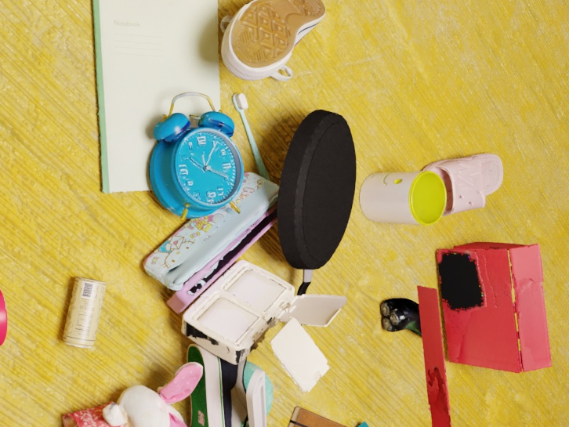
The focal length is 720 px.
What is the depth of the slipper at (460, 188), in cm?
124.3
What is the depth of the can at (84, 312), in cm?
85.8
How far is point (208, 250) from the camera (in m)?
0.91
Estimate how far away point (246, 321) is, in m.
0.88
